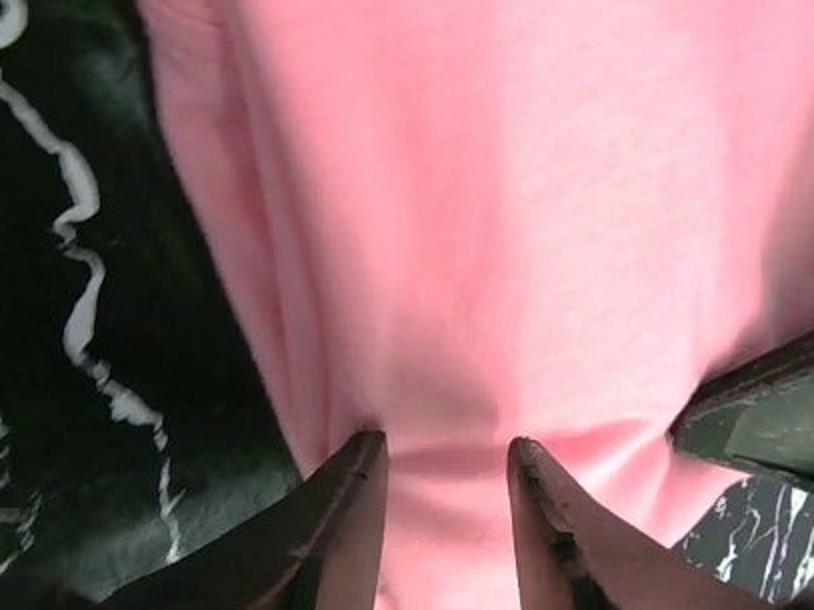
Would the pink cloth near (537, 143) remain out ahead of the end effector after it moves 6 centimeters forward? no
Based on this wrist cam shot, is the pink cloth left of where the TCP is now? no
